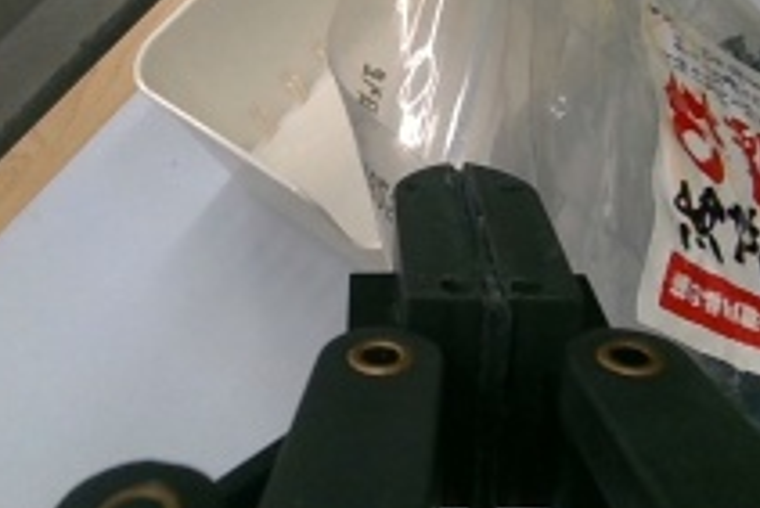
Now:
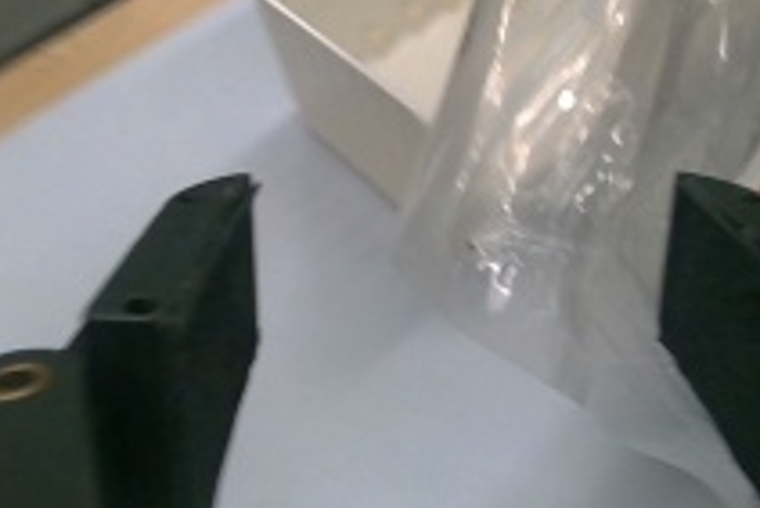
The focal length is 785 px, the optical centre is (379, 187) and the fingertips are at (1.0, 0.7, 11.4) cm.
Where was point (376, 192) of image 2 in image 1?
[316, 240]
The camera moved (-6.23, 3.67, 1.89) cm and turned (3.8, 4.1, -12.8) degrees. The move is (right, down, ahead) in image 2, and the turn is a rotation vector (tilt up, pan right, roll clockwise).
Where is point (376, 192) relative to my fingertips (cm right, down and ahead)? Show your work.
Same point in image 1: (316, 240)
Lens distortion: small
Without the rotation = (316, 240) rotated by (-3.8, -4.1, 12.8) degrees = (243, 271)
Shift in x = 243 - 376 = -133 px
Pixels from centre = 243 - 379 = -136 px
Depth = (focal length · move right - pixels from centre · move ahead) / shift = (785 · (-6.23) - (-136) · 1.89) / (-133) = (-4890.55 - (-257.04)) / (-133) = -4633.51 / (-133) = 34.8 cm
Right of the camera = (x - centre x) · depth / focal length = (376 - 379) · 34.8 / 785 = -0.1 cm
Down from the camera = (y - centre y) · depth / focal length = (192 - 187) · 34.8 / 785 = 0.2 cm
Offset = (right, down, depth) - fingertips = (-0.1, 0.2, 34.8) - (1.0, 0.7, 11.4) = (-1.1, -0.5, 23.4) cm
If I closed now, would that point be between the fingertips? no
